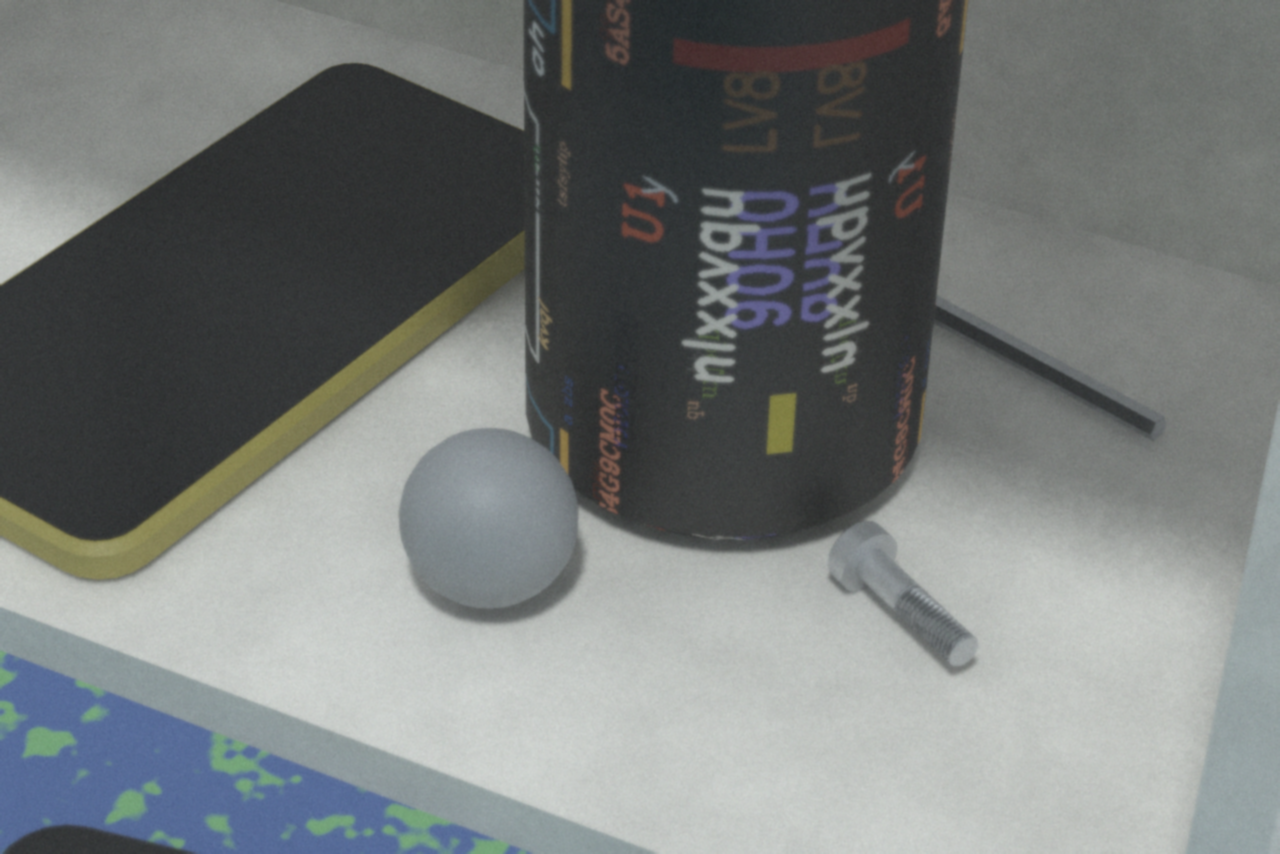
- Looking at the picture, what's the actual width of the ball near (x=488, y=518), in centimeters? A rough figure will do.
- about 3 centimeters
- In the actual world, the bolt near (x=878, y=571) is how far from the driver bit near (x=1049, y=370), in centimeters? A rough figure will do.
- about 7 centimeters
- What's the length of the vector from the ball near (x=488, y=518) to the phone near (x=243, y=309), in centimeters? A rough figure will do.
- about 9 centimeters
